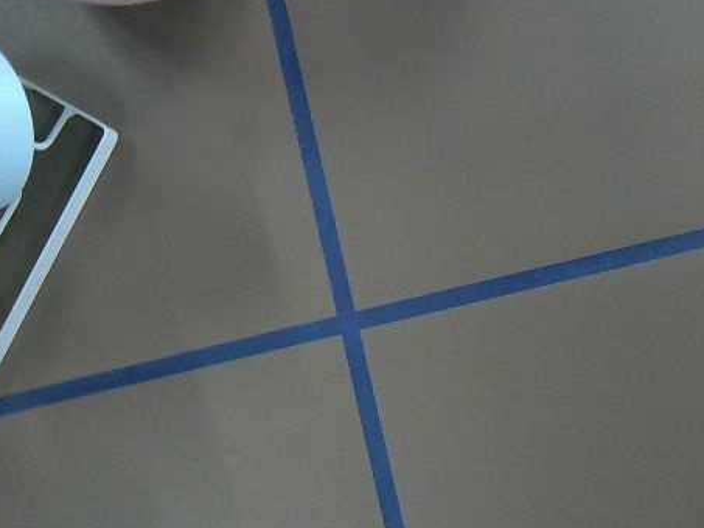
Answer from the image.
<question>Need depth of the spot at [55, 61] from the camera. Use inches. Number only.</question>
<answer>15.6</answer>
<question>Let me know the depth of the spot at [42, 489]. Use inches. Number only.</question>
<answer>15.3</answer>
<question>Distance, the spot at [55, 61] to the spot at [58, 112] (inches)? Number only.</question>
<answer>1.2</answer>
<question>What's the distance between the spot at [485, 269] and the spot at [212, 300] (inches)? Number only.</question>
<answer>5.7</answer>
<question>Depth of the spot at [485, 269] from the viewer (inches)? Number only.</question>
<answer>14.7</answer>
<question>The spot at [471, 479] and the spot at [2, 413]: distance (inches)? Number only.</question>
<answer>9.8</answer>
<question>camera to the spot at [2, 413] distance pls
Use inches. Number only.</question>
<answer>15.4</answer>
